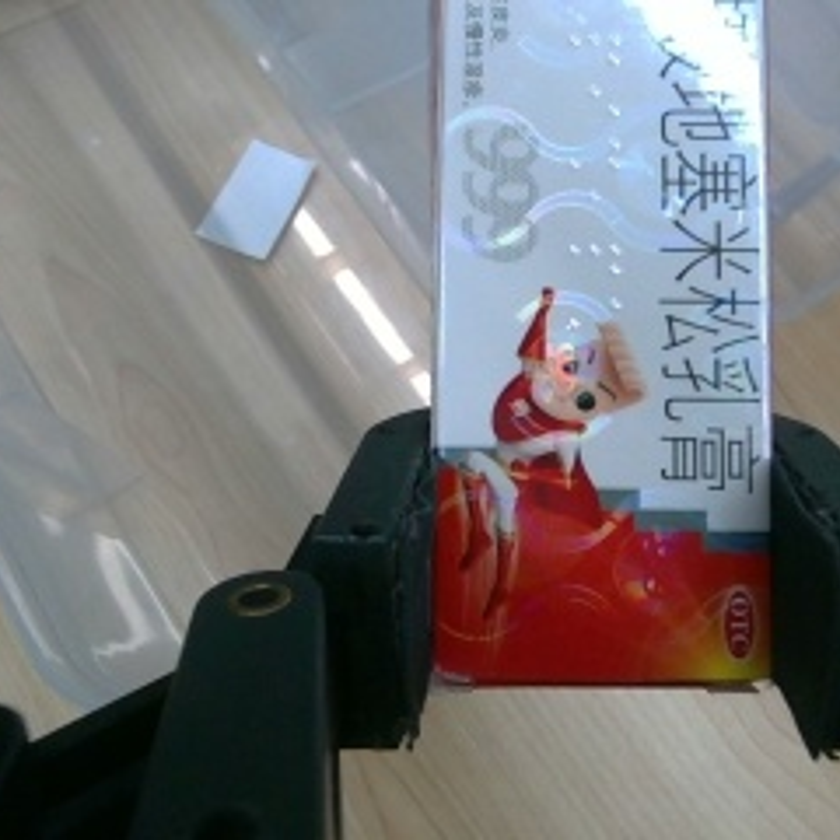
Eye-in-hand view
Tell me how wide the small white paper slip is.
It's about 3.1 cm across.

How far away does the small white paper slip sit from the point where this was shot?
I'd say 31.8 cm.

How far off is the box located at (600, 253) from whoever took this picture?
Around 9.4 cm.

